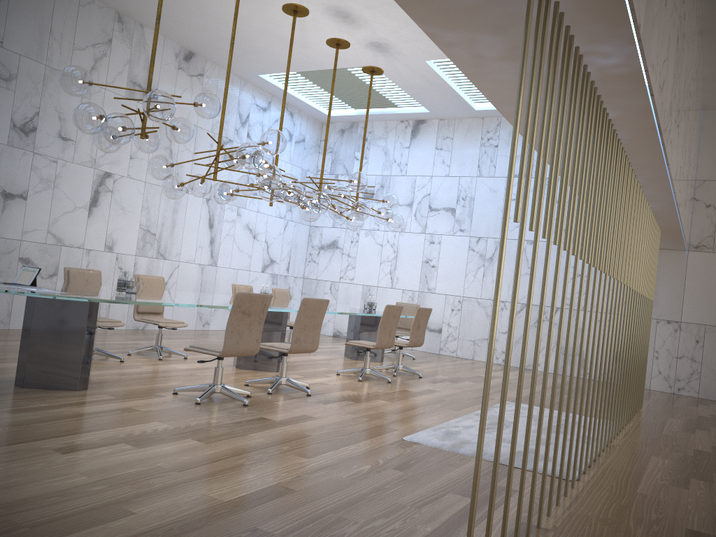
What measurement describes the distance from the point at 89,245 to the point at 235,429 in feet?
20.4

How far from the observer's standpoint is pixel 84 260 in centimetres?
958

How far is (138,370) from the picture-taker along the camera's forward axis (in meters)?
6.61

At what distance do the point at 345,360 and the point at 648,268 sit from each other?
15.1 feet

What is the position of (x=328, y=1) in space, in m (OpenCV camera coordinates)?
(-0.40, -3.65, 8.47)

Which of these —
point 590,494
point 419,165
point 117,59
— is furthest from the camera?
point 419,165

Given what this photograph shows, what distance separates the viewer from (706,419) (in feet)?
26.6

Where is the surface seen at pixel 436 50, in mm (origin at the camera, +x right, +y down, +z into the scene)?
(1233, -3414, 9719)

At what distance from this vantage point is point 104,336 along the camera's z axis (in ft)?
29.9

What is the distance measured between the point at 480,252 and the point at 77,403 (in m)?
9.25

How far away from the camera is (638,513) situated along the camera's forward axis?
373 centimetres

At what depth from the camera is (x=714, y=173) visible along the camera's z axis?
35.2ft

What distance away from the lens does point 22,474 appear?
10.3 ft

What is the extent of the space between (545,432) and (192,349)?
335 cm

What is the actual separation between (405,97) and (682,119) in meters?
7.01

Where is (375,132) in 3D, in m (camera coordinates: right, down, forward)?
(0.41, -3.10, 14.14)

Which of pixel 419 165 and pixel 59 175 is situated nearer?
pixel 59 175

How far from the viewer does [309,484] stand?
353 centimetres

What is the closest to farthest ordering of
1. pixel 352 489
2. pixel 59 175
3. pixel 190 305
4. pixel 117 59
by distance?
pixel 352 489
pixel 190 305
pixel 59 175
pixel 117 59

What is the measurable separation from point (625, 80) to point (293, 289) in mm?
11421

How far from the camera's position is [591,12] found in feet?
9.16

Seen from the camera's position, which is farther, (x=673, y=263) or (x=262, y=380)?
(x=673, y=263)

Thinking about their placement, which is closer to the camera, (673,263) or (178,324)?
(178,324)
